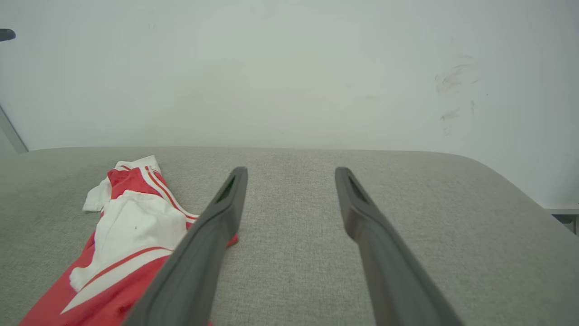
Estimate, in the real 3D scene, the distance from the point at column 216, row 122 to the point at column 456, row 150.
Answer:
68.3 centimetres.
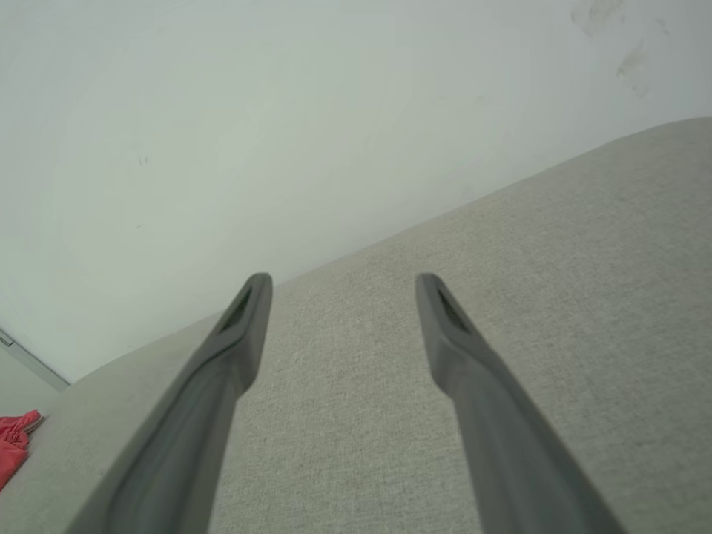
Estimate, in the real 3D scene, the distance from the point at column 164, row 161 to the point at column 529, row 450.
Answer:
71.1 centimetres.
